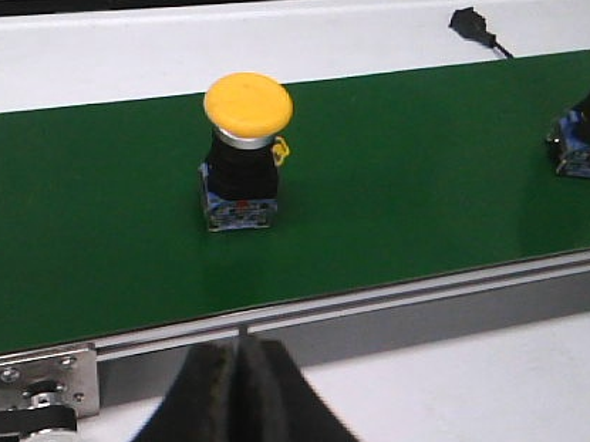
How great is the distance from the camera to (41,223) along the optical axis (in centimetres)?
33.1

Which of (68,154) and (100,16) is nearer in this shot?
(68,154)

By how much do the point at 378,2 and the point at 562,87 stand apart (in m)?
0.209

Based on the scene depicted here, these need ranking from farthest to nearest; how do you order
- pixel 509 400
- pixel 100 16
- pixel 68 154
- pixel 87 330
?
pixel 100 16 → pixel 509 400 → pixel 68 154 → pixel 87 330

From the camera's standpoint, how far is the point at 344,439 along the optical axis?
85 mm

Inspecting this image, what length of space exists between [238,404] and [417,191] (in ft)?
0.923

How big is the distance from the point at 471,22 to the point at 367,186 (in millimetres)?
274

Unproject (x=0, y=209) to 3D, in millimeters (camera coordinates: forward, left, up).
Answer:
(332, 144, 6)

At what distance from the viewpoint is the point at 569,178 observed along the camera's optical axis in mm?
402

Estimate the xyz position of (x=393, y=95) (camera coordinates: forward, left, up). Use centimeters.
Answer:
(42.8, -5.9, 7.5)

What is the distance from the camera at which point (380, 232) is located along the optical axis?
35.8 centimetres

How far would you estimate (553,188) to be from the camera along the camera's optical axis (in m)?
0.396

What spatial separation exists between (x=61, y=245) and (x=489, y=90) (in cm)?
27.4

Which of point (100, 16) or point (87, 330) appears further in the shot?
point (100, 16)

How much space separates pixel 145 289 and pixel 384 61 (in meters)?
0.322

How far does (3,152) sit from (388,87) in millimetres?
227

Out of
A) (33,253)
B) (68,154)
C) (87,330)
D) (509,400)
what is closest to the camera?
(87,330)

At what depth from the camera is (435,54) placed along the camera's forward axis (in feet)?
1.886

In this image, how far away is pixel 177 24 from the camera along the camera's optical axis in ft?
1.810

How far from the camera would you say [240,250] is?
0.338 meters

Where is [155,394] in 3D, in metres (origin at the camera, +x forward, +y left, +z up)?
(0.357, 0.072, -0.090)

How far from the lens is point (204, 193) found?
13.26 inches

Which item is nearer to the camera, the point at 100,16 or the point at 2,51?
the point at 2,51
